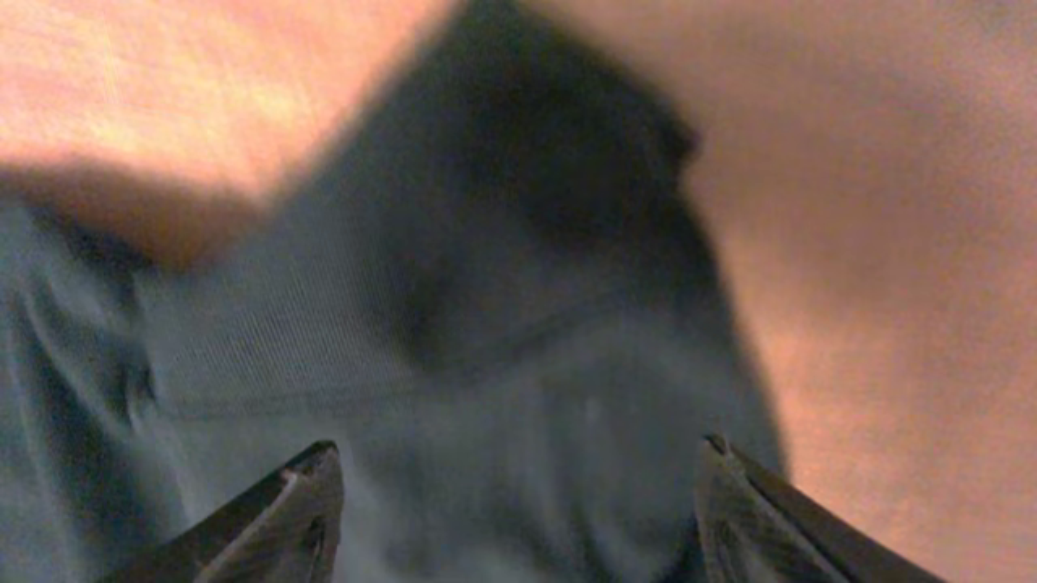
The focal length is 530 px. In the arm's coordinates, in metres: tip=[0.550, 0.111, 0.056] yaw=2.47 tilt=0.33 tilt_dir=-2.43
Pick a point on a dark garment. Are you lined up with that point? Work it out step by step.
Dark garment: pixel (465, 318)
Where the gripper would land: (502, 395)
Error right in the image ≈ -0.010 m
Error up in the image ≈ 0.022 m
Image right, in the arm's axes = (cos(yaw), sin(yaw)) = (cos(2.47), sin(2.47)) = (-0.783, 0.622)
Image up, in the arm's axes = (-sin(yaw), cos(yaw)) = (-0.622, -0.783)
Move = error right * image right + error up * image up = -0.010 * (-0.783, 0.622) + 0.022 * (-0.622, -0.783) = (-0.006, -0.023) m
New position = tip + move = (0.550, 0.111) + (-0.006, -0.023) = (0.544, 0.088) m
Distance to move = sqrt((-0.006)^2 + (-0.023)^2) = 0.024 m
Lined up (within 0.02 m)? 0.024 >= 0.02, so no
